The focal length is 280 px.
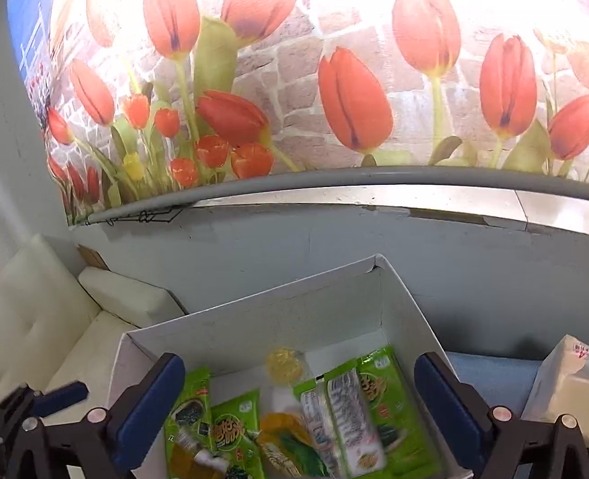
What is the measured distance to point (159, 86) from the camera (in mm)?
268

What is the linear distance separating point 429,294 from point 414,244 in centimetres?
8.1

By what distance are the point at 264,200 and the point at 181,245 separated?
0.820ft

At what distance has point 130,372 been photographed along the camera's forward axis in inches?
9.08

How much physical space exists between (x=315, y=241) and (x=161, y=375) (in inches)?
12.14

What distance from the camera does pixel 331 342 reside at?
30.7cm

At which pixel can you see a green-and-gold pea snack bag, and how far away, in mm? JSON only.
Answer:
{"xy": [293, 454], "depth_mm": 192}

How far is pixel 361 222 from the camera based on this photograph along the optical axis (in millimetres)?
327

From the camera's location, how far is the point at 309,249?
392 mm

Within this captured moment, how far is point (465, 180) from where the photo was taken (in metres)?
0.22

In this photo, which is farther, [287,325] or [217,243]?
[217,243]

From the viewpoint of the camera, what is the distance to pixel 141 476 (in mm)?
162

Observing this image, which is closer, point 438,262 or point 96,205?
point 438,262

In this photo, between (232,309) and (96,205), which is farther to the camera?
(96,205)

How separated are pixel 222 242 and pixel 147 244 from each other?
0.26 meters

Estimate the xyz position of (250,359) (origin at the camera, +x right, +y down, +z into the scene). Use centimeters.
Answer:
(-5.1, 13.8, 29.8)

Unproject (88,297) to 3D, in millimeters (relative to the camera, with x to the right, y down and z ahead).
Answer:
(-894, 217, 942)

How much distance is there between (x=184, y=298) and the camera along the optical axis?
2.264 ft
